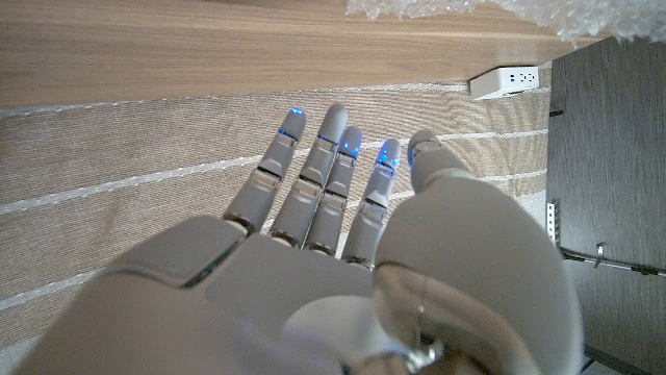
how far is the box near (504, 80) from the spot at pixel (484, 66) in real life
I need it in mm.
~67mm
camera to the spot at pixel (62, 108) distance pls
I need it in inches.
~11.7in
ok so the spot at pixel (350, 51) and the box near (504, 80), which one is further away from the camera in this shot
the box near (504, 80)
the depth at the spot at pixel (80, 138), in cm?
~30.6cm
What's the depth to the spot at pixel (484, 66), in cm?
~47.3cm
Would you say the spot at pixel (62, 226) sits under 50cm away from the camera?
yep
